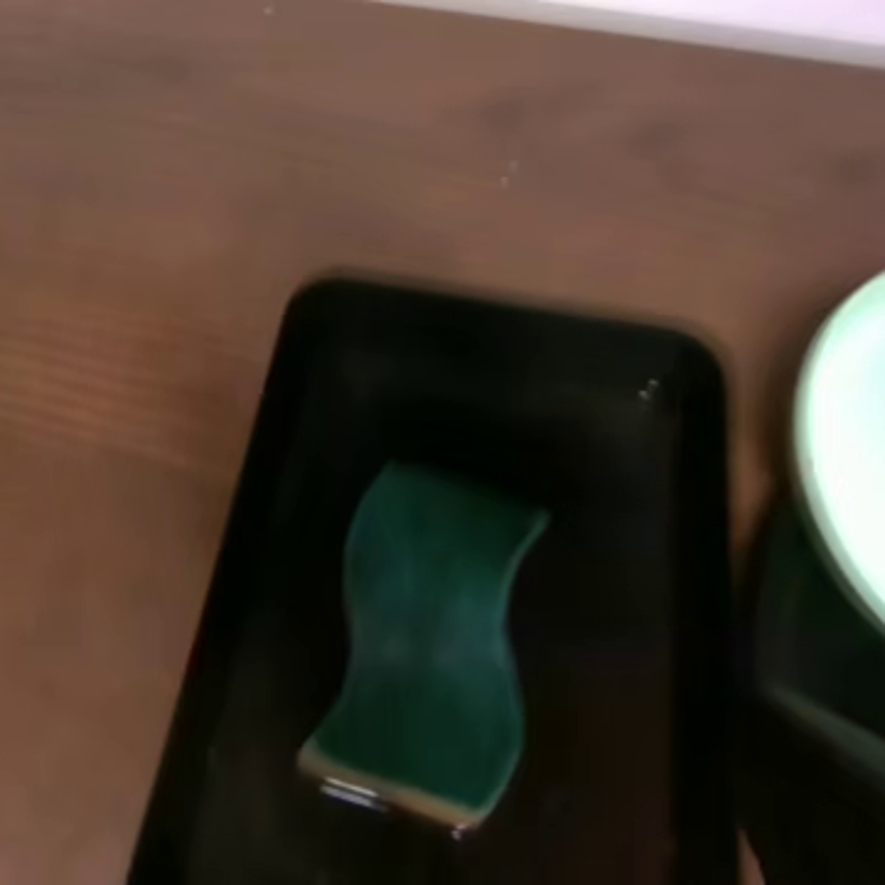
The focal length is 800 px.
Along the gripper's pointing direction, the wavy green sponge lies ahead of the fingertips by 6 inches.
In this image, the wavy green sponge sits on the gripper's right.
